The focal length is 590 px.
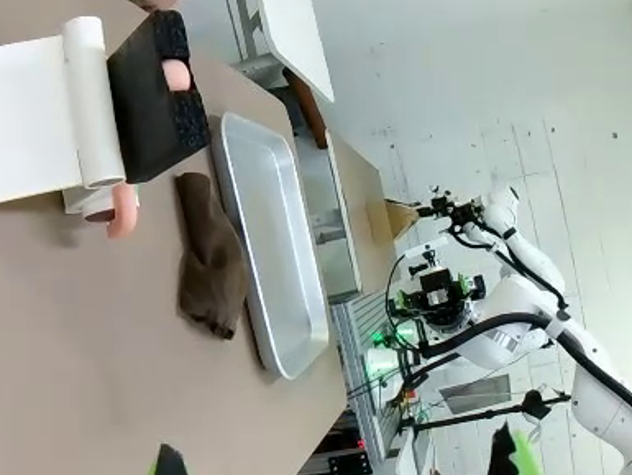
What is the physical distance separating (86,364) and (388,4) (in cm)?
345.3

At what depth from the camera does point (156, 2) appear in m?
0.729

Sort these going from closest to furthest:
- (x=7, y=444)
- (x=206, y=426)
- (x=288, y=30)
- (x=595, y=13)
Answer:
(x=7, y=444) → (x=206, y=426) → (x=288, y=30) → (x=595, y=13)

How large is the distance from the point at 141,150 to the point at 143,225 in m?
0.215

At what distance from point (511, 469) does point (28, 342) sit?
1.088 ft

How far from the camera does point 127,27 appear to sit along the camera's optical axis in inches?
22.78

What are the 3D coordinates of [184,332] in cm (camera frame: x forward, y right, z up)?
(56.8, -13.0, -9.2)

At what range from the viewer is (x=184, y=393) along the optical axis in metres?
0.539

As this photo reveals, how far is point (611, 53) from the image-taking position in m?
3.521

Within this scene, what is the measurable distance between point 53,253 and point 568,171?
371.1 centimetres

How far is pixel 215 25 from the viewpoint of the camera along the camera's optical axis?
230.3 centimetres

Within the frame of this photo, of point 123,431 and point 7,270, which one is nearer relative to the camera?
point 7,270

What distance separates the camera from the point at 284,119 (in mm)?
1119

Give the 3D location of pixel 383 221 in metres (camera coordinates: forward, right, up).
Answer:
(2.883, 0.328, 0.084)

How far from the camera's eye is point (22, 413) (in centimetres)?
33.2

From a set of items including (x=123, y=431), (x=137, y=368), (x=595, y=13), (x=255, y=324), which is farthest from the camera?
(x=595, y=13)

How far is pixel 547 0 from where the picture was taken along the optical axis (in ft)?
11.234

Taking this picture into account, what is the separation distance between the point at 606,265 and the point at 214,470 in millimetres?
3560

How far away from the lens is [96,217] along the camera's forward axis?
462mm

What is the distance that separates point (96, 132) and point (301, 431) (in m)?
0.607

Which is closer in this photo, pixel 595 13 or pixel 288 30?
pixel 288 30

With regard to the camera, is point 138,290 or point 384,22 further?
point 384,22

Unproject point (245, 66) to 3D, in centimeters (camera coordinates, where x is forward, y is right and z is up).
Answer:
(158.9, -19.4, 47.4)
